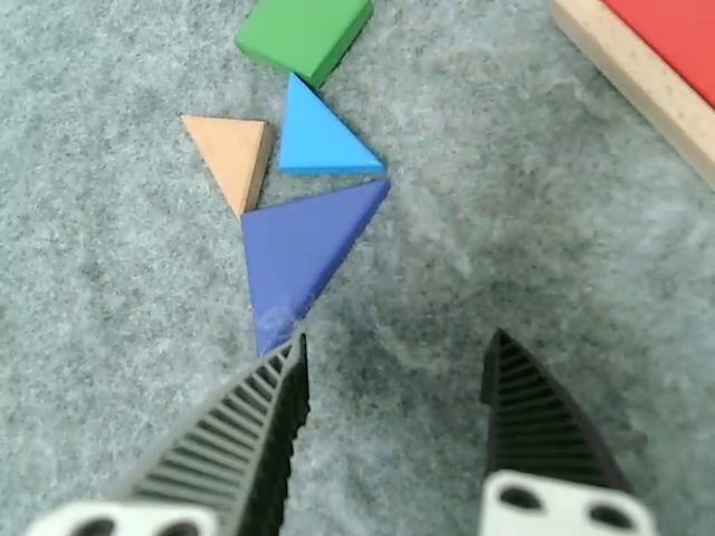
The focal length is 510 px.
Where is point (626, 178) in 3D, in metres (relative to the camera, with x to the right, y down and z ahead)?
(0.070, -0.021, 0.128)

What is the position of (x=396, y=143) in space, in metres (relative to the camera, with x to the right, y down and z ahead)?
(0.014, -0.034, 0.145)

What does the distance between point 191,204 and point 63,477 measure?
8.9 cm

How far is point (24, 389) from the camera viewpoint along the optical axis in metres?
0.158

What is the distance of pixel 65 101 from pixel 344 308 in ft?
0.430

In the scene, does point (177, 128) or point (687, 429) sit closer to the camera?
point (687, 429)

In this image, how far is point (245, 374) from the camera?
4.20 inches

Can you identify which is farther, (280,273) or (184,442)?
(280,273)

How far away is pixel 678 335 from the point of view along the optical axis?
0.386 ft

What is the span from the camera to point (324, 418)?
5.25 inches

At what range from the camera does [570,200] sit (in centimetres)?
13.0

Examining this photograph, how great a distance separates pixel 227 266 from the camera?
0.150 m

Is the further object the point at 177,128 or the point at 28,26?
the point at 28,26

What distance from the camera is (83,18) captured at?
193 mm

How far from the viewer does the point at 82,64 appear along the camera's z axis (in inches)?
7.35

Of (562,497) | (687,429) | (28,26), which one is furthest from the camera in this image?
(28,26)

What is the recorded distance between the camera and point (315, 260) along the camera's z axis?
0.134 meters

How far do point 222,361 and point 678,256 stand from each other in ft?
0.395

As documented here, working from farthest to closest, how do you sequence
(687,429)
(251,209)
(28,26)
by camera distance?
(28,26) > (251,209) > (687,429)

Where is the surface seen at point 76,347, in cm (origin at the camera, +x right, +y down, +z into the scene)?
(-8.3, 2.6, 15.6)

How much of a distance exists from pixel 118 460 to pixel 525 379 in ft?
0.382

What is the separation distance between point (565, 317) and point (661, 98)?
5.8cm

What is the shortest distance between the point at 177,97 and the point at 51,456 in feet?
0.389
